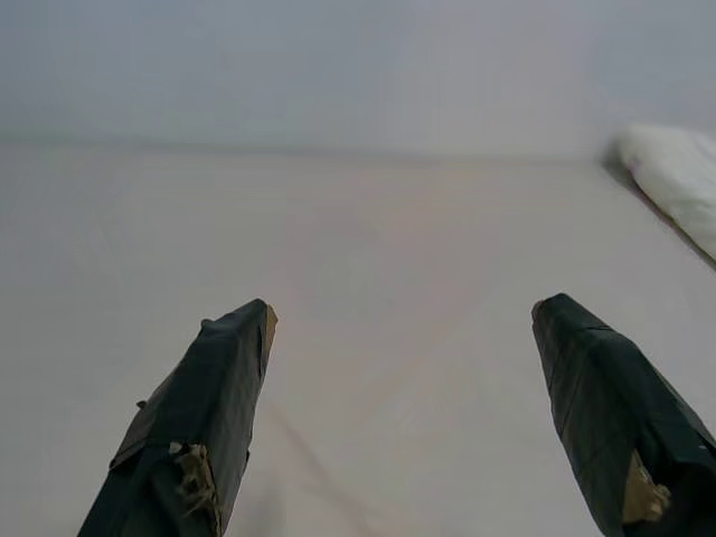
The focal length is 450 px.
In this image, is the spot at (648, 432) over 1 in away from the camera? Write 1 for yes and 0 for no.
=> 1
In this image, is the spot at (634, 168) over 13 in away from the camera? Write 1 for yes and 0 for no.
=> 1
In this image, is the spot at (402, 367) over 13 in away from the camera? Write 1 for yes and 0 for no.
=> 1
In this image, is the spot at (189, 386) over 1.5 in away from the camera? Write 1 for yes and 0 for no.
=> 1
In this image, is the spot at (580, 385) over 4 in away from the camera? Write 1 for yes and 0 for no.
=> 0
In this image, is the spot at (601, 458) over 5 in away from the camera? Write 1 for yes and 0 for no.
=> 0
